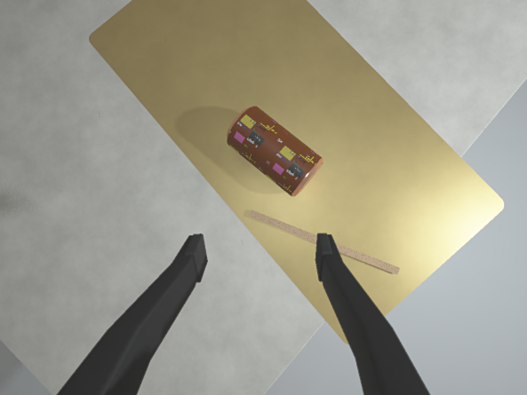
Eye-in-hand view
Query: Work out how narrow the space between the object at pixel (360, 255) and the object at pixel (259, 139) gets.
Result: 0.041m
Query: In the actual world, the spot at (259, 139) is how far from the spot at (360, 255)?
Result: 0.210m
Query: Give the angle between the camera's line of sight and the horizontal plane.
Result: 82°
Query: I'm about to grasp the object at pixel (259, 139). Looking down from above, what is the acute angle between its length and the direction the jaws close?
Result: 40°
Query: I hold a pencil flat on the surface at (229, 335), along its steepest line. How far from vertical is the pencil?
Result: 90°
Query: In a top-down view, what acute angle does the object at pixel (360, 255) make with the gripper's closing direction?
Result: 22°
